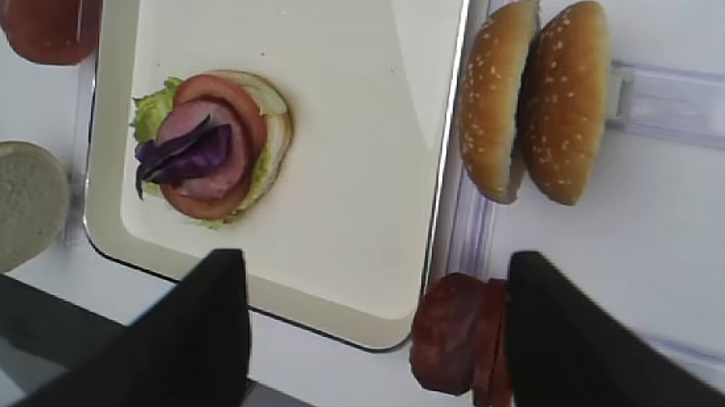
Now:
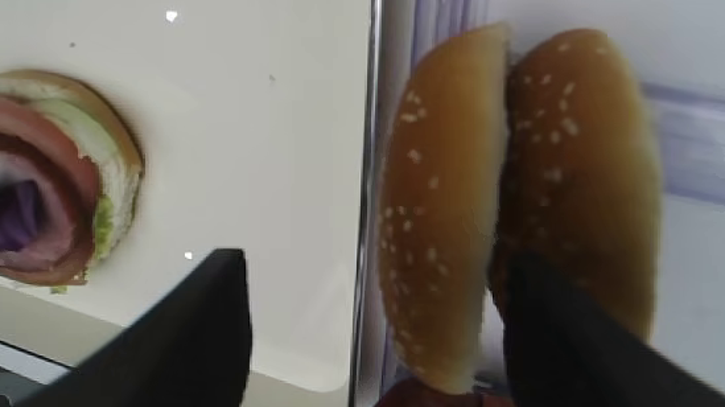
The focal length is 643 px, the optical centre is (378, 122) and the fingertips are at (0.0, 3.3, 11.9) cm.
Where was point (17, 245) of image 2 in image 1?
[209, 168]
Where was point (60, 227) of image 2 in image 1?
[237, 161]
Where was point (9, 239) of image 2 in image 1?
[208, 161]
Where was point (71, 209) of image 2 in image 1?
[247, 148]
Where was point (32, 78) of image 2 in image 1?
[234, 72]
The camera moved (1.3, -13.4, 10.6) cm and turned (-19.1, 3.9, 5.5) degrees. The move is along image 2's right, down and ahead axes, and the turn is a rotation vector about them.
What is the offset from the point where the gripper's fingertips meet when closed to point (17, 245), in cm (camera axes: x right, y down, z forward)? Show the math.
Match in image 1: (209, 168)
Lens distortion: small
Without the rotation = (209, 168) rotated by (19.1, -3.9, -5.5) degrees = (150, -32)
Shift in y = -32 - 245 = -277 px
Pixels from centre = -32 - 122 = -154 px
Depth = (focal length * move down - pixels from centre * move ahead) / shift = (643 * (-13.4) - (-154) * 10.6) / (-277) = (-8616.2 - (-1632.4)) / (-277) = -6983.8 / (-277) = 25.2 cm
Right of the camera: about -14.0 cm
Down from the camera: about 4.7 cm
Offset = (right, down, depth) - fingertips = (-14.0, 4.7, 25.2) - (0.0, 3.3, 11.9) = (-14.0, 1.4, 13.3) cm
Would the fingertips close on that exact spot? no
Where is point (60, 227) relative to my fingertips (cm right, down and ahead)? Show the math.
Match in image 1: (237, 161)
Lens distortion: small
Without the rotation = (237, 161) rotated by (19.1, -3.9, -5.5) degrees = (178, -42)
Shift in y = -42 - 227 = -269 px
Pixels from centre = -42 - 122 = -164 px
Depth = (focal length * move down - pixels from centre * move ahead) / shift = (643 * (-13.4) - (-164) * 10.6) / (-269) = (-8616.2 - (-1738.4)) / (-269) = -6877.8 / (-269) = 25.6 cm
Right of the camera = (x - centre x) * depth / focal length = (60 - 378) * 25.6 / 643 = -12.7 cm
Down from the camera = (y - centre y) * depth / focal length = (227 - 122) * 25.6 / 643 = 4.2 cm
Offset = (right, down, depth) - fingertips = (-12.7, 4.2, 25.6) - (0.0, 3.3, 11.9) = (-12.7, 0.9, 13.7) cm
Would the fingertips close on that exact spot? no
